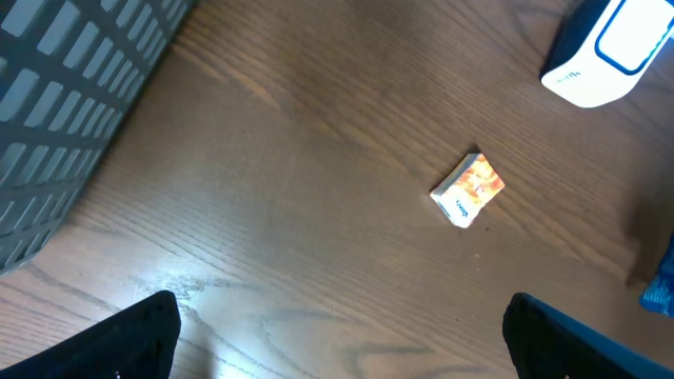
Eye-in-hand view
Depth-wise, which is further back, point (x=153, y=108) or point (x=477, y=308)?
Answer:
Point (x=477, y=308).
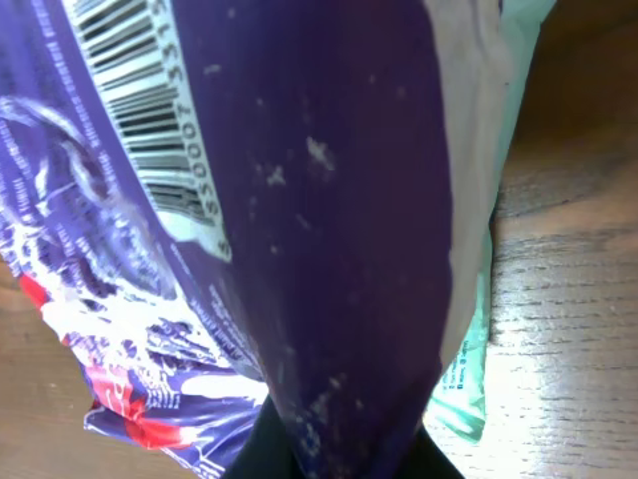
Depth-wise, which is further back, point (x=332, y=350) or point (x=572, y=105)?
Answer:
Point (x=572, y=105).
